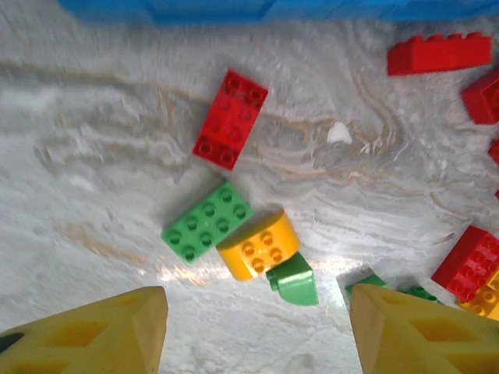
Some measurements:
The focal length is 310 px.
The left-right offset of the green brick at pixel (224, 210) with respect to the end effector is 2.4 cm left.
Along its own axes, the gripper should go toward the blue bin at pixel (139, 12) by 6.5 cm left and 8.7 cm up.
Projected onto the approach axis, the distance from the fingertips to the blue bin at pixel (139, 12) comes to 12.2 cm.
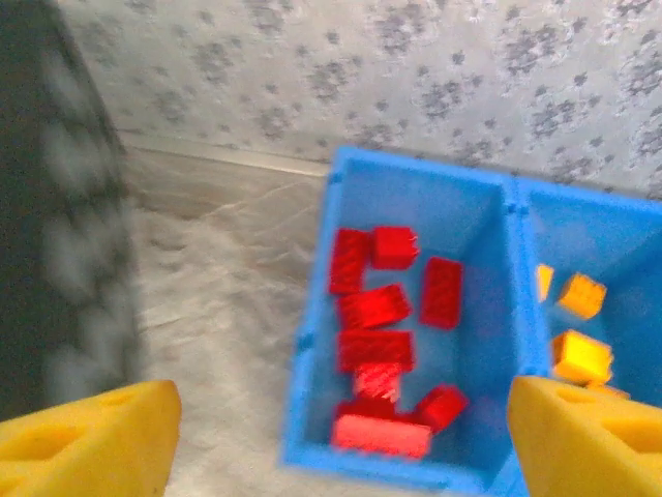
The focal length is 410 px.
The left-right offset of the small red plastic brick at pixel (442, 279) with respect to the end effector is 9.7 cm right.
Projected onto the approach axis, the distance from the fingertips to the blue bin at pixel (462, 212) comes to 28.0 cm.
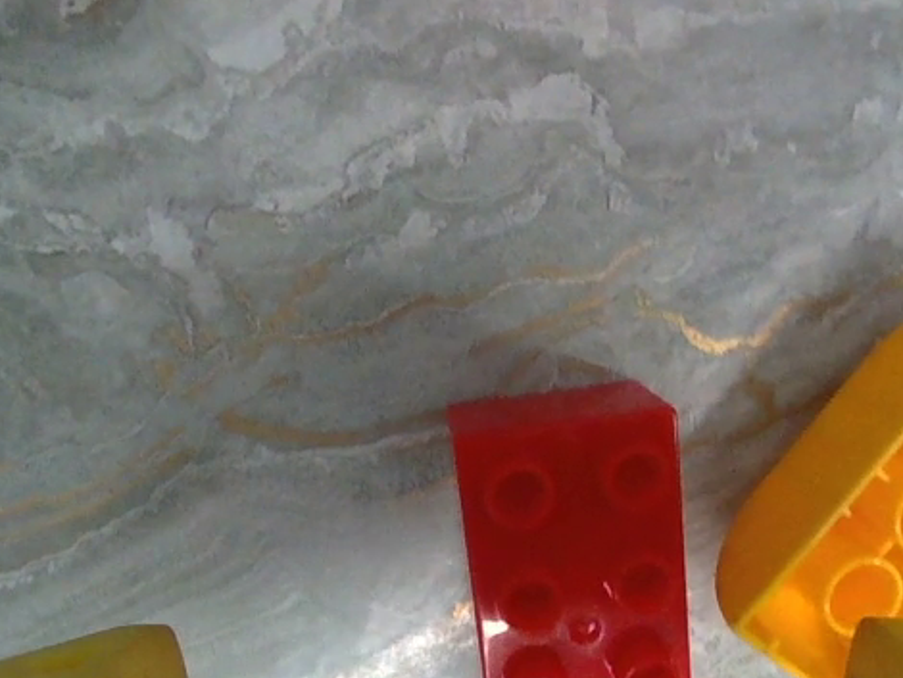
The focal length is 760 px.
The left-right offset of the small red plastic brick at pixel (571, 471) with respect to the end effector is 0.8 cm right.
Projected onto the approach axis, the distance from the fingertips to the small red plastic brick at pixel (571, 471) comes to 1.9 cm.
